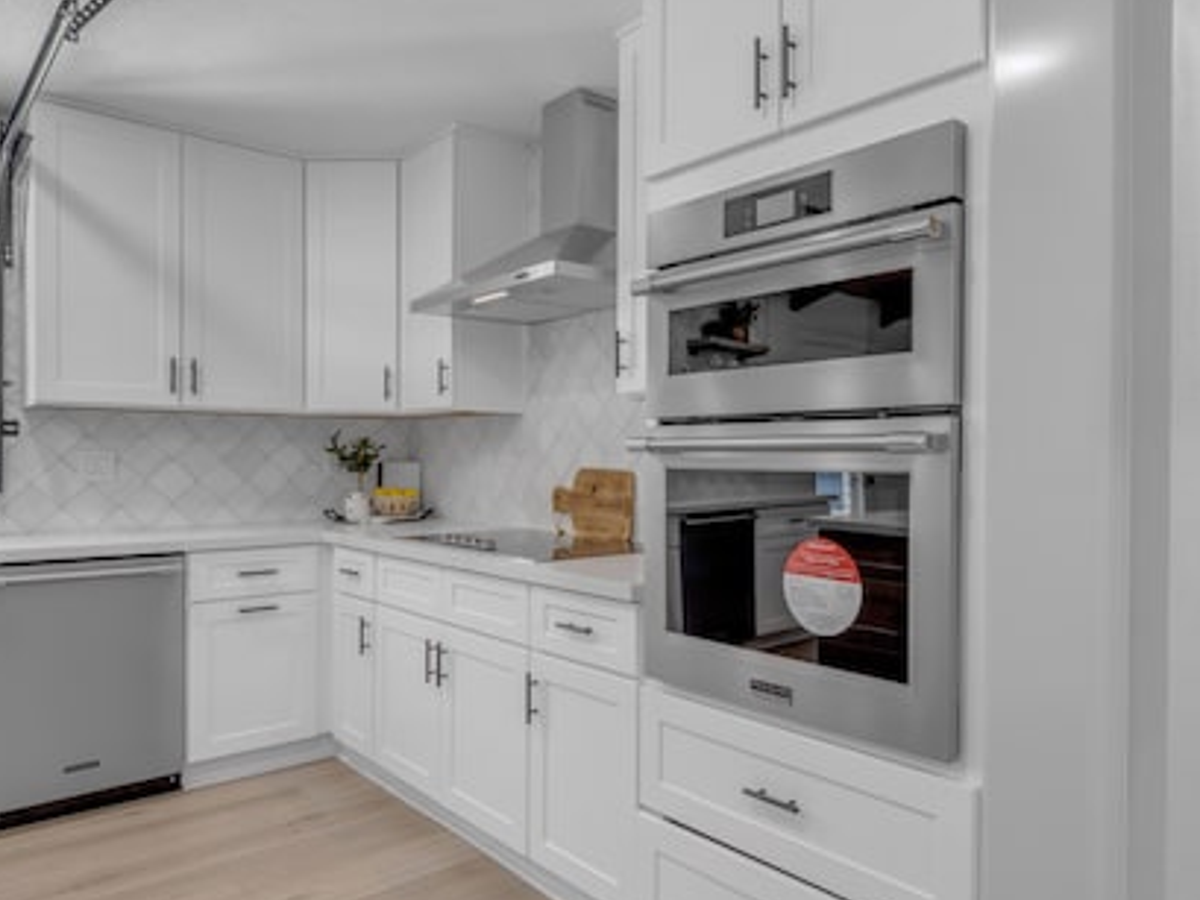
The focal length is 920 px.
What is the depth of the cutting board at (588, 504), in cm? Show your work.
Opposite edges: (551, 504), (635, 504)
True size ≈ 29.8 cm
Apparent size = 635 − 551 = 84 px
Depth = focal length × true size / apparent size = 920 × 29.8 / 84 = 326.4 cm
